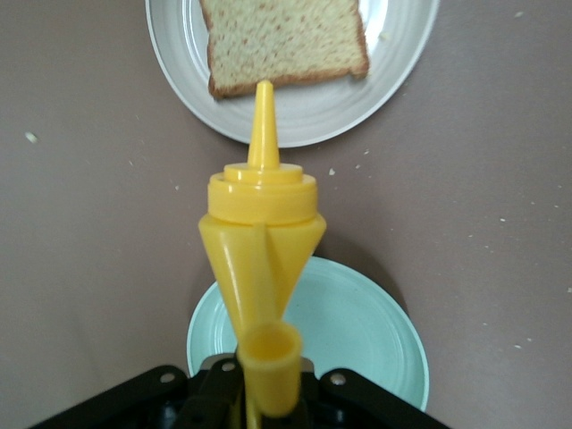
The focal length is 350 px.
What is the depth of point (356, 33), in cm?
22.4
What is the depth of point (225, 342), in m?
0.309
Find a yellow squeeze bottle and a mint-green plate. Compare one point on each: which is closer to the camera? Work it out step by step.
Yellow squeeze bottle: pixel (263, 227), depth ≈ 11.6 cm
Mint-green plate: pixel (354, 328), depth ≈ 28.1 cm
Depths: 11.6 < 28.1
Closer: yellow squeeze bottle
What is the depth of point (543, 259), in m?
0.244
